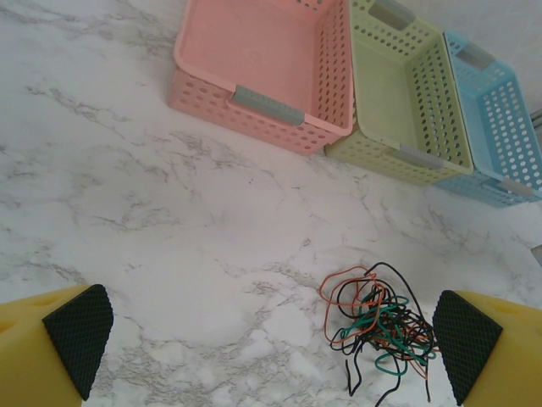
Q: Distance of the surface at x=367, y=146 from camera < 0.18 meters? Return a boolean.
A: False
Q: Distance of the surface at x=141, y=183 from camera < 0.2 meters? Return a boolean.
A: False
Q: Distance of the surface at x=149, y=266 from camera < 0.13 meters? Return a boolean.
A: False
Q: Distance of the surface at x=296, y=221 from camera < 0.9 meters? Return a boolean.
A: True
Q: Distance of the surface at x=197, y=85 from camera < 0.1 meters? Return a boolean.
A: False
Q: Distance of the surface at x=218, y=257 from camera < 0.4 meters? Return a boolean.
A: True
